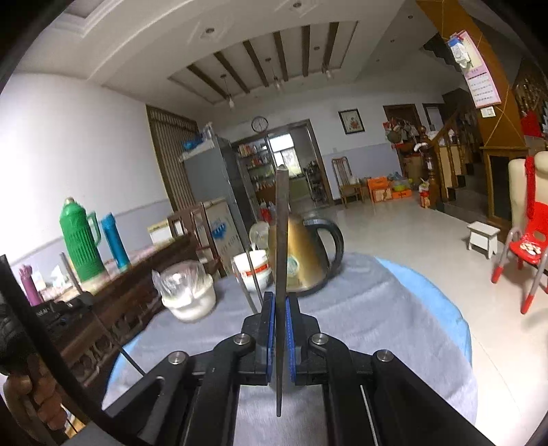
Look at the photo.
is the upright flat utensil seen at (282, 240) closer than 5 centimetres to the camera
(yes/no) No
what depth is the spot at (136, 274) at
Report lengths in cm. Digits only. 63.4
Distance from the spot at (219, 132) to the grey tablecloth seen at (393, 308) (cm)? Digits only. 489.5
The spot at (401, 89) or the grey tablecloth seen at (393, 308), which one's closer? grey tablecloth seen at (393, 308)
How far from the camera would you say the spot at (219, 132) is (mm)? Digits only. 4206
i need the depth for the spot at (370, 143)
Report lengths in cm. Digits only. 398.5
